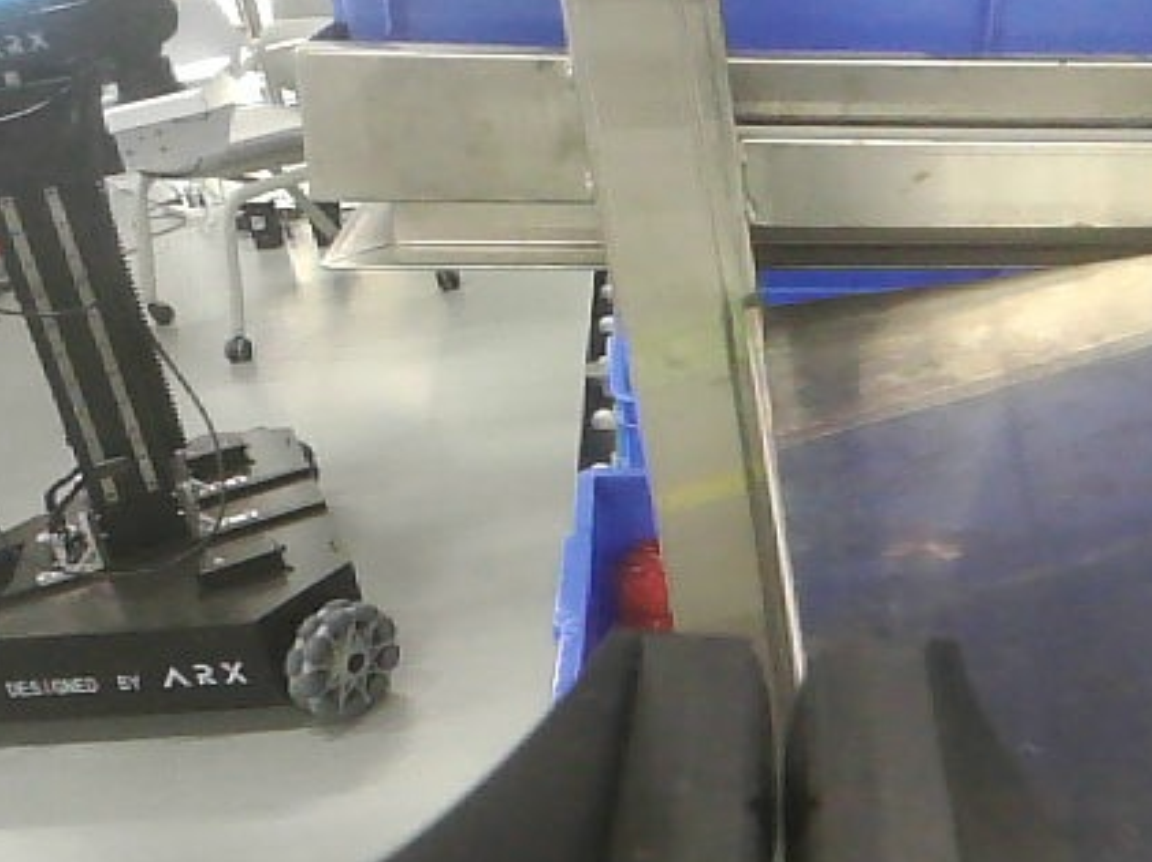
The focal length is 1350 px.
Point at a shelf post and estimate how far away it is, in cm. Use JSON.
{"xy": [677, 285], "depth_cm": 57.0}
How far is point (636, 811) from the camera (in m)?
0.088
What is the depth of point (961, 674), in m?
0.108
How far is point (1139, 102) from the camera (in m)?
0.628
